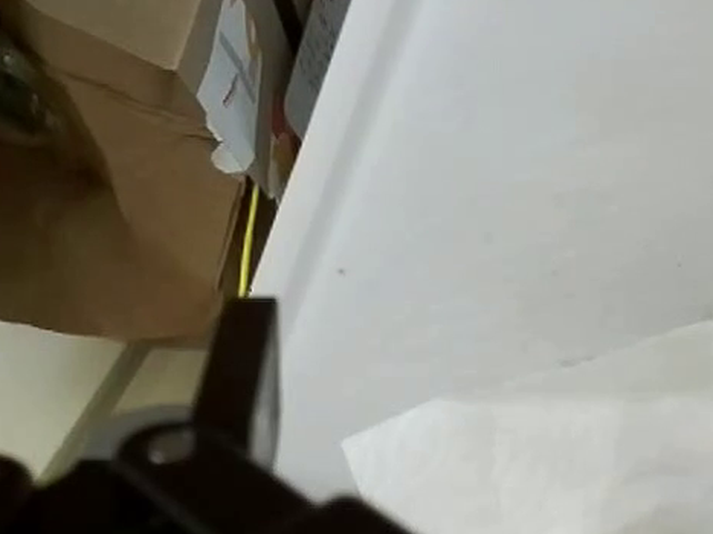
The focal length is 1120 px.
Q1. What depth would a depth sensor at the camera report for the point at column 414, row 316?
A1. about 0.40 m

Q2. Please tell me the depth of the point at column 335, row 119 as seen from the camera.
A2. about 0.37 m

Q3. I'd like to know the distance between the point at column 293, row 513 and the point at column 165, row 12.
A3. about 0.43 m

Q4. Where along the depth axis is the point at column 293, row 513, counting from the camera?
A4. about 0.10 m

